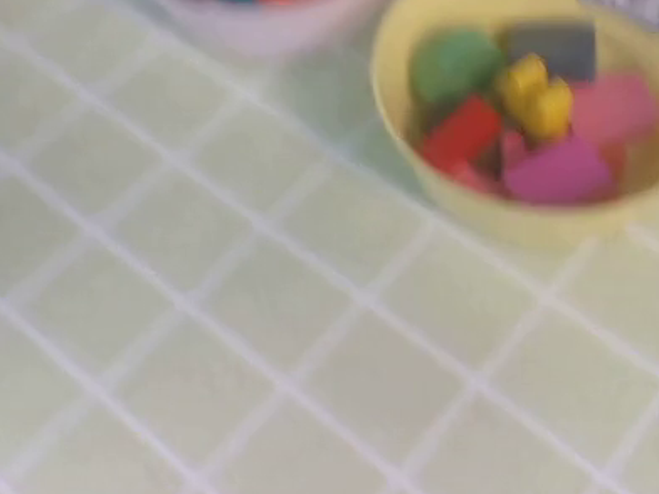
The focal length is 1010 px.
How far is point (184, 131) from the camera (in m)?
0.391
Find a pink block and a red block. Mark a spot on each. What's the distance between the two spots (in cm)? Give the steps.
Pink block: pixel (616, 108), depth: about 37.0 cm
Red block: pixel (471, 130), depth: about 35.8 cm
Offset across the image: about 5.4 cm
Depth offset = 37.0 - 35.8 = 1.2 cm
Total distance = sqrt(offset across the image^2 + depth offset^2) = sqrt(5.4^2 + 1.2^2) = 5.5 cm
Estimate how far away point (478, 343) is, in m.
0.337
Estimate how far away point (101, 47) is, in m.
0.418
